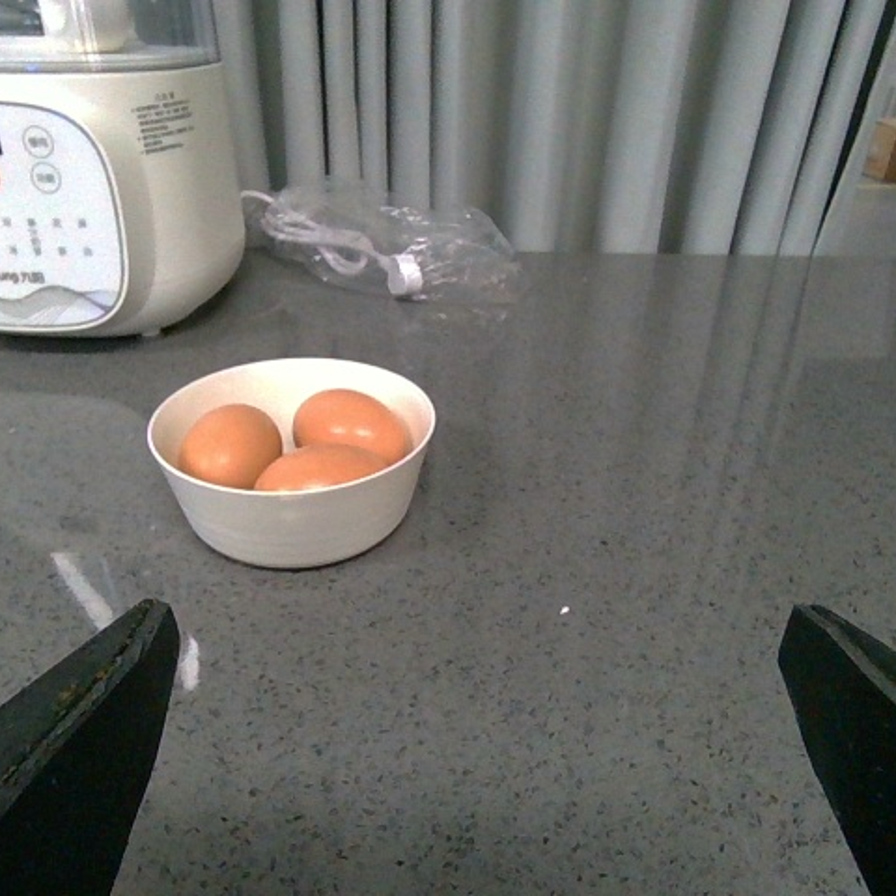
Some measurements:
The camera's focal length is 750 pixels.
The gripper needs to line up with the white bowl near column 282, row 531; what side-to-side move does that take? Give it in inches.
left: 2.1 in
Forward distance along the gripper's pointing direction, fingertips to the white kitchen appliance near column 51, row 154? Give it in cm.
36.1 cm
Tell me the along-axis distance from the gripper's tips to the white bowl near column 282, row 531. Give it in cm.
15.0 cm
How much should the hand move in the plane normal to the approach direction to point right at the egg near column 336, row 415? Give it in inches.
left: 1.5 in, then down: 3.1 in
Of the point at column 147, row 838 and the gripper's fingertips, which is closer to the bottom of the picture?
the point at column 147, row 838
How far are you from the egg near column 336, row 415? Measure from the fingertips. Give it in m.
0.234 m
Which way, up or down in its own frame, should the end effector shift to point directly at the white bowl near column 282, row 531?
down
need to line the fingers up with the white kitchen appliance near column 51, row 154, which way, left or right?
left
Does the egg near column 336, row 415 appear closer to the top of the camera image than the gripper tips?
yes
